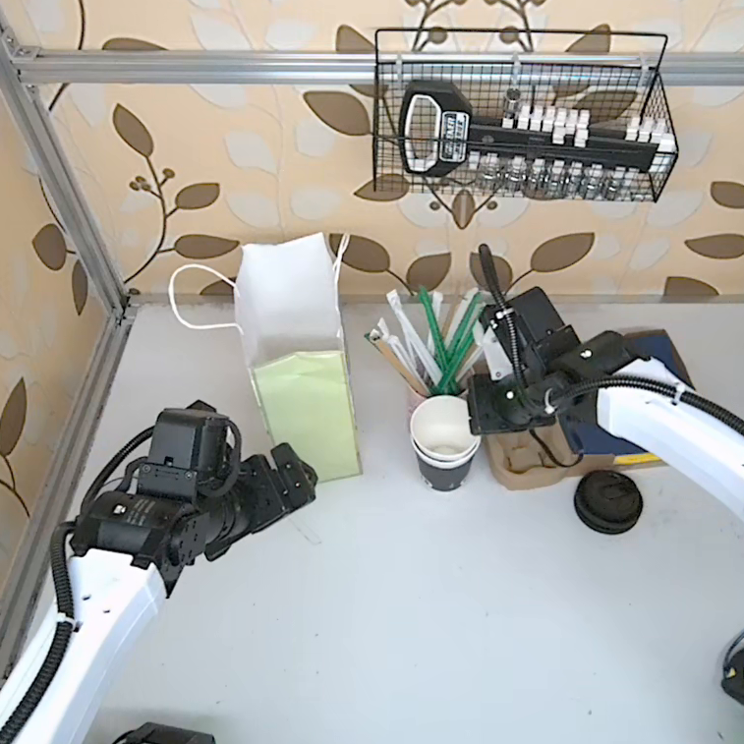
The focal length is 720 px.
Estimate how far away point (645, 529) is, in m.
0.96
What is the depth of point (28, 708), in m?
0.43
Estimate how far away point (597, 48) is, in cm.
91.8
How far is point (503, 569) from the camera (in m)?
0.93
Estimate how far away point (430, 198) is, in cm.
111.0
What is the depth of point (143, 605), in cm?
51.2
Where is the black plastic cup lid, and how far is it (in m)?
(606, 501), 0.963 m
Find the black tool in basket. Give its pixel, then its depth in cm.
(439, 137), 86.1 cm
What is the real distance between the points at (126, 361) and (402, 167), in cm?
56.1
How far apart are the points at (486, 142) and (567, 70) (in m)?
0.16
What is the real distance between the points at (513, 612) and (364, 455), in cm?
30.0
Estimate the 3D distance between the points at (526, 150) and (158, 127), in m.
0.53
